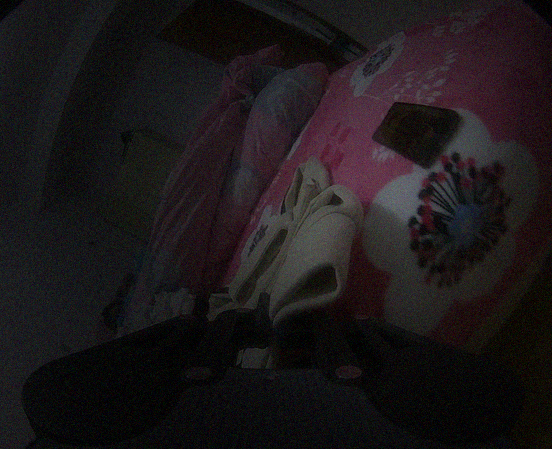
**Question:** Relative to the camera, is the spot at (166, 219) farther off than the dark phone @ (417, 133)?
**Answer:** yes

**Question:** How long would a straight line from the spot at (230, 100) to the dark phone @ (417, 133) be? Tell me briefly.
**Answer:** Looks like 0.865 metres.

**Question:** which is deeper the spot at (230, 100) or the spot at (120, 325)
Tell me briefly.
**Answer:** I'd go with the spot at (120, 325).

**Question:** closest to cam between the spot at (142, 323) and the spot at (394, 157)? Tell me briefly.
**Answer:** The spot at (394, 157), by the look of it.

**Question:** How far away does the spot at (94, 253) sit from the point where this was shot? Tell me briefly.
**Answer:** The spot at (94, 253) sits about 1.951 metres away.

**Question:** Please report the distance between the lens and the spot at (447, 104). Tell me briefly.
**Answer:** Around 0.211 metres.

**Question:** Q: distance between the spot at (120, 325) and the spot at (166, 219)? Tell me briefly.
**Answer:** ~0.739 metres

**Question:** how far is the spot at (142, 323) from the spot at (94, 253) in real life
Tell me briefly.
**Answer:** Somewhere around 1.775 metres.

